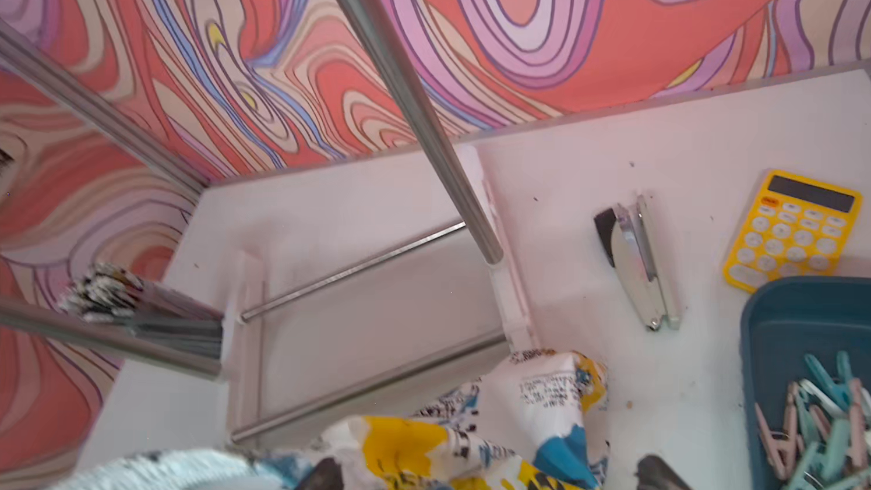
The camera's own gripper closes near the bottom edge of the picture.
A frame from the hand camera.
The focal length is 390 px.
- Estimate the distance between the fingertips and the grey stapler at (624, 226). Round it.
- 42 centimetres.
